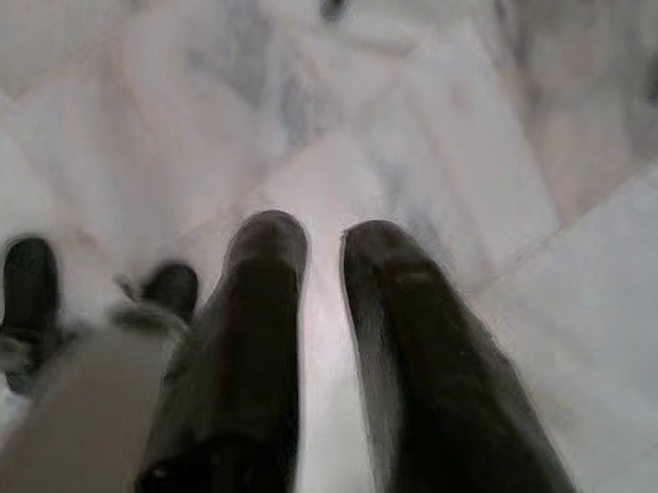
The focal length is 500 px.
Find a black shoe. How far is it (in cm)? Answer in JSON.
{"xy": [172, 287], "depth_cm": 60.3}
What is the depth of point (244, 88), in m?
0.64
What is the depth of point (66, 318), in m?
0.62
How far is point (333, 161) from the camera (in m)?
0.65
